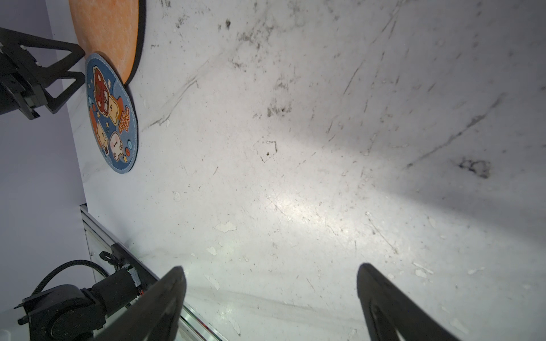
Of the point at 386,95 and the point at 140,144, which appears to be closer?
the point at 386,95

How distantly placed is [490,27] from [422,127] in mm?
49

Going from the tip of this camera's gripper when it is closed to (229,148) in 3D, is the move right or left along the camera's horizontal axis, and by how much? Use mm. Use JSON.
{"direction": "left", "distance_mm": 42}

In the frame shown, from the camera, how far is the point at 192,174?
0.240 m

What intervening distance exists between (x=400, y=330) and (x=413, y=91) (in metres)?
0.112

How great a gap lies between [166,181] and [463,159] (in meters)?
0.307

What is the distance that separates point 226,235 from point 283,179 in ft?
0.351

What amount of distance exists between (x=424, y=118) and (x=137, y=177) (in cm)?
38.0

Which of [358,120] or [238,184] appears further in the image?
[238,184]

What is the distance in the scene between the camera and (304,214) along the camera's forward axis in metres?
0.167

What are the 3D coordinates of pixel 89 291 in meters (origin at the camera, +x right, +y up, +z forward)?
(-0.318, -0.203, 0.336)

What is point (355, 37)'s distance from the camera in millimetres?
123

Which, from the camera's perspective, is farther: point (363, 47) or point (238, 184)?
point (238, 184)

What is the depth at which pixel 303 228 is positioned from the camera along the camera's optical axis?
0.557ft

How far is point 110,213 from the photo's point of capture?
1.385 ft

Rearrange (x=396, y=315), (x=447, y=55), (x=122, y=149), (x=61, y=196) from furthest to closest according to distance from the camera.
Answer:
(x=61, y=196)
(x=122, y=149)
(x=447, y=55)
(x=396, y=315)

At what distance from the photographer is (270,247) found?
194 mm

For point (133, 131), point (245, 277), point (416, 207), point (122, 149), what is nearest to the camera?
point (416, 207)

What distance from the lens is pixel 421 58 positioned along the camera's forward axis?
108 millimetres

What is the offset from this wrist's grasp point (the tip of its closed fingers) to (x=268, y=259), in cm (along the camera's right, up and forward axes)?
(-0.2, -3.8, 10.4)

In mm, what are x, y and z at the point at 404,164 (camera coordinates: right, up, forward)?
(86, 2, 121)

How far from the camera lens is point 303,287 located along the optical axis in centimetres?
18.2

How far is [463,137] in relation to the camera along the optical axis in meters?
0.105

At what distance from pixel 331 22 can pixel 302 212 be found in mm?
135

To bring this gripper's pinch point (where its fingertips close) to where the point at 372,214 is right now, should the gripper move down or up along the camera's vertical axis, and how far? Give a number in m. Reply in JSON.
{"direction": "up", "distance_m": 0.019}

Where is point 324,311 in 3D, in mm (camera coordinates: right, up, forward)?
(51, -122, 175)

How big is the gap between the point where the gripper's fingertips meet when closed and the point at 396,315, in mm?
52
